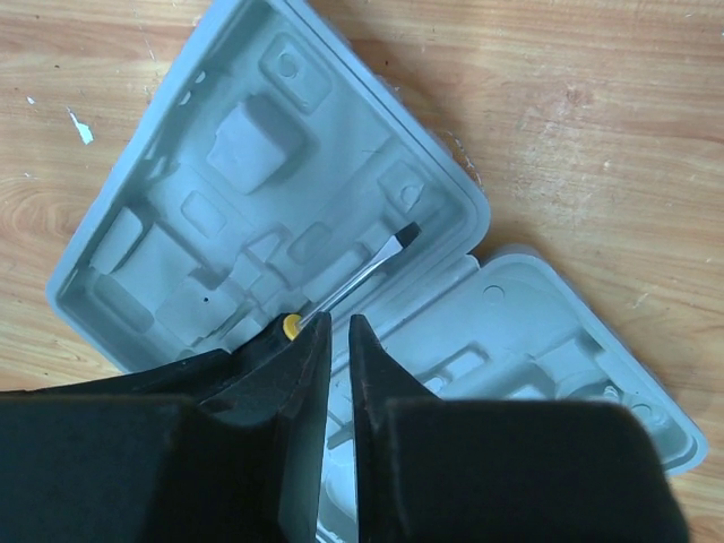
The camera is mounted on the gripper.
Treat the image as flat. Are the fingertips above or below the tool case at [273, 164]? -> below
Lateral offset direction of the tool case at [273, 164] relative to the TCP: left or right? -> left
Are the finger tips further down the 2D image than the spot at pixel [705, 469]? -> no
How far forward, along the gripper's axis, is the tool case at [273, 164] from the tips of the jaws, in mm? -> 59
